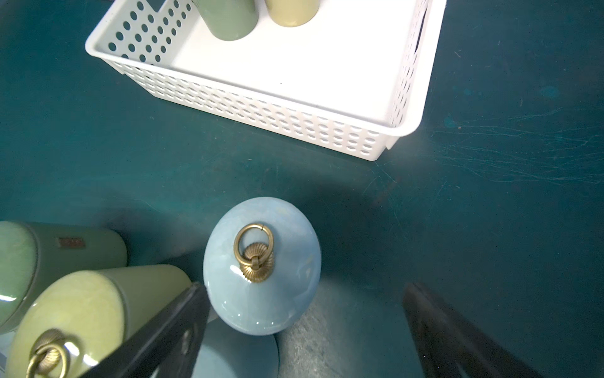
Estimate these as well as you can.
Going 0.8 inches along the direction the fingers point: short of the blue tea canister near x=263, y=249 still?
=> yes
Would moving the gripper 24 inches in its pointing direction leave it still before the basket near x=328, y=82?
=> no
How far past the fingertips, in the pointing direction, is the green canister near x=229, y=17, in inches? Round it.
=> 11 inches
Is the basket on the left or right of the gripper as seen in the photo?
=> right
